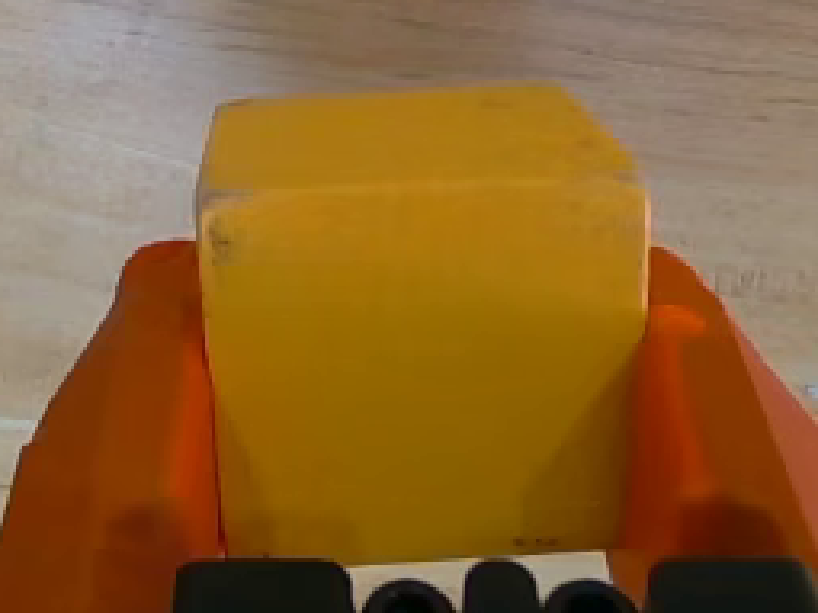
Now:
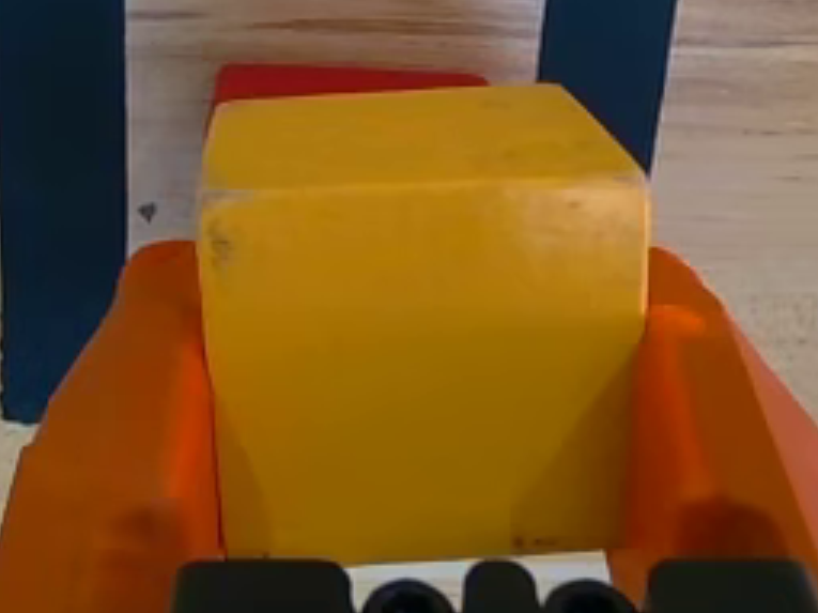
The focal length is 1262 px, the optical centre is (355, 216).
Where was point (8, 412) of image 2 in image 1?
out of view
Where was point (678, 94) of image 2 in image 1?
out of view
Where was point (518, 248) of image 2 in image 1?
moved
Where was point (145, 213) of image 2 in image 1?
out of view
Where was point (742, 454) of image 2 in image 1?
on the gripper
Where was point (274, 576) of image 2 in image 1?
on the gripper
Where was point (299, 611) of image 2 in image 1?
on the gripper
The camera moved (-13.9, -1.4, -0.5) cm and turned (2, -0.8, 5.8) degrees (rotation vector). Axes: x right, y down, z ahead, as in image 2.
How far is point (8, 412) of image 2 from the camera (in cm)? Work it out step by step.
Same point in image 1: out of view, so can't triangulate
Estimated depth ~ 20.7 cm
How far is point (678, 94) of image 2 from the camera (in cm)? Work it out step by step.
Same point in image 1: out of view, so can't triangulate
Estimated depth ~ 19.4 cm
